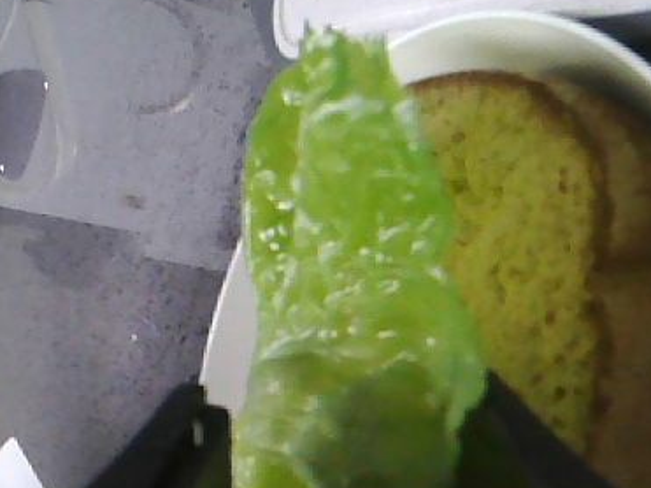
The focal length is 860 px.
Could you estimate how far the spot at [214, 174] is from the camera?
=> about 336 mm
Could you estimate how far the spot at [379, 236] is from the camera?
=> about 113 mm
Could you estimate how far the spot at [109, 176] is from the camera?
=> about 453 mm
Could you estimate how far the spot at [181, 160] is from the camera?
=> about 368 mm
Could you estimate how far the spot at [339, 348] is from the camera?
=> about 107 mm
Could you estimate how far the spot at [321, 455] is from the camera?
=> about 101 mm
